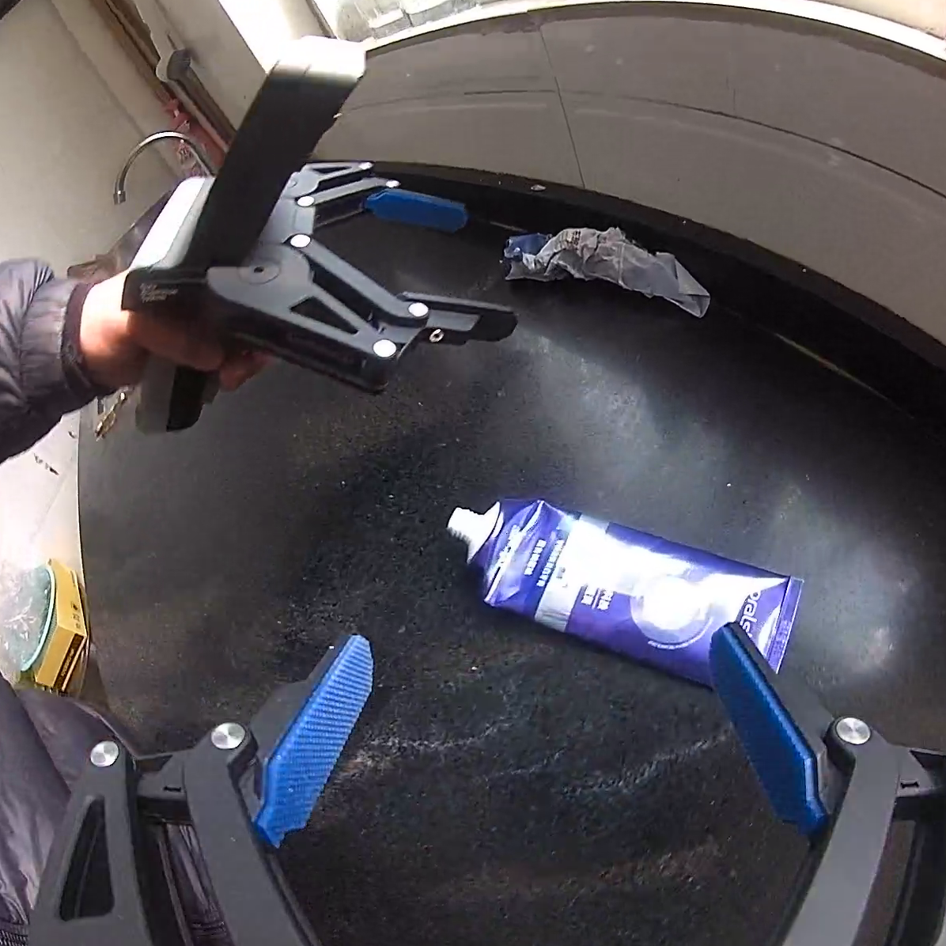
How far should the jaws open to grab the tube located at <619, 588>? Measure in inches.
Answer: 2.1 in
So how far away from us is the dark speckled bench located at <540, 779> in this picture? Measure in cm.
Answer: 17.9 cm
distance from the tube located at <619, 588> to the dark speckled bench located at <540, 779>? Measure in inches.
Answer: 3.4 in
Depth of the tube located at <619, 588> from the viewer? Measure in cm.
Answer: 19.3 cm
